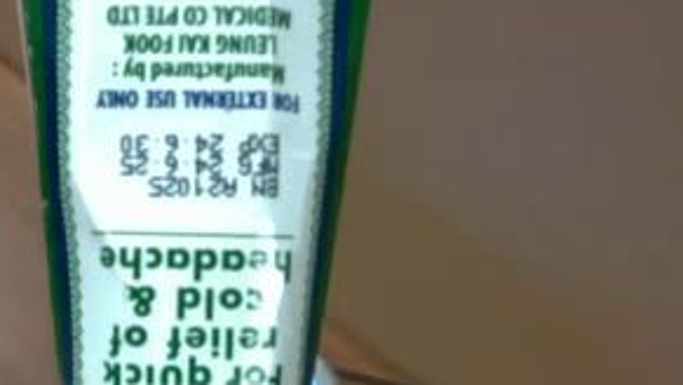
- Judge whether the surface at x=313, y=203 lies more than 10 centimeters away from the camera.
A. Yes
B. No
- B
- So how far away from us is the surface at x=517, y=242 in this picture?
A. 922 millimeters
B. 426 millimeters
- B
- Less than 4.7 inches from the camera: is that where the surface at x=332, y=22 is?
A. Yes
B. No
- A
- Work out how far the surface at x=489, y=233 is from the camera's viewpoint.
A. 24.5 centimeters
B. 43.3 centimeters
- B
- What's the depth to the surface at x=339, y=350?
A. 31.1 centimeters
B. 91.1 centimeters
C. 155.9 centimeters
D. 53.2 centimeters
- D
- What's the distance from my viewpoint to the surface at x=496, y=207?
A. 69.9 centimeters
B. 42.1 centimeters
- B
